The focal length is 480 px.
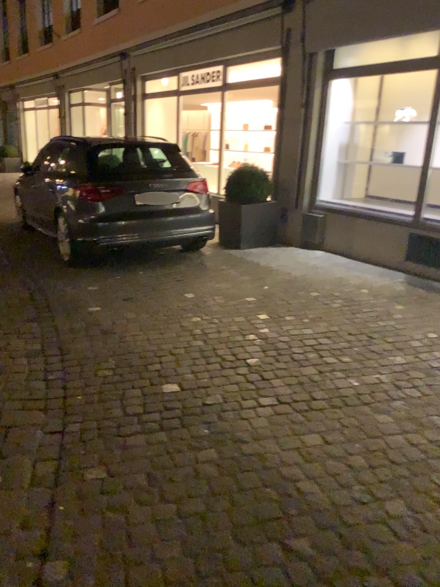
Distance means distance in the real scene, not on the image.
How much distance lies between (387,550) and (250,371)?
1403 millimetres

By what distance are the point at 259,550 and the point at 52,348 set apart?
6.88 ft

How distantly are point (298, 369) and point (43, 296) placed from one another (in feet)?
8.11

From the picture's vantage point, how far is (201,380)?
285 cm

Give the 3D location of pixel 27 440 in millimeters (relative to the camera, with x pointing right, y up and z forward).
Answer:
(-898, -718, 2266)

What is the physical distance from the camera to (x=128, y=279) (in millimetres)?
4824

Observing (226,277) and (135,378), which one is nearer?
(135,378)

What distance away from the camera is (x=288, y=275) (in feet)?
16.3

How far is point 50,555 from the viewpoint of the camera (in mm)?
1653

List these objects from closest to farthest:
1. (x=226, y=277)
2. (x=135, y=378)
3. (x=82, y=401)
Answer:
(x=82, y=401) → (x=135, y=378) → (x=226, y=277)

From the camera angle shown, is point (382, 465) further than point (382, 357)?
No

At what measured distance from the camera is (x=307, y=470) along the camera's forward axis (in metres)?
2.08

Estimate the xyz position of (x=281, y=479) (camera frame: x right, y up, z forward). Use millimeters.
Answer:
(262, -802, 2020)

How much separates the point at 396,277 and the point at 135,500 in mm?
3801

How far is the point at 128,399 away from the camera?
8.69 ft

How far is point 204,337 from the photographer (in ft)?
11.4

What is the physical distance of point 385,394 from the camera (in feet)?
8.84

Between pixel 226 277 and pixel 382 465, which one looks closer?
pixel 382 465

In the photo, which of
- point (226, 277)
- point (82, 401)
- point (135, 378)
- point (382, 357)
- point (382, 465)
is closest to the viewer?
point (382, 465)

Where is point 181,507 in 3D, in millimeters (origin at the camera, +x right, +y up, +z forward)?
(-146, -845, 1861)

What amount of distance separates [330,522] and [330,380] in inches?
44.4

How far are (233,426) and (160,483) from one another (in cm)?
53

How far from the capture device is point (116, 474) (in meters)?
2.04
